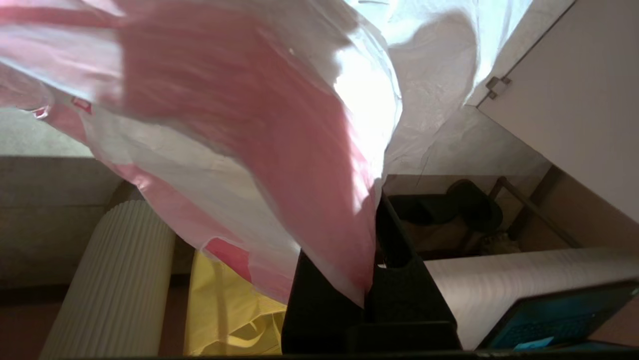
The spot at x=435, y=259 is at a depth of 114 cm.
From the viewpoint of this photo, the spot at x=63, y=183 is 67 cm away.
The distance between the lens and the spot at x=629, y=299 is 71 cm.
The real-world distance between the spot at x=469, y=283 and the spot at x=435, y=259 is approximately 62 cm.
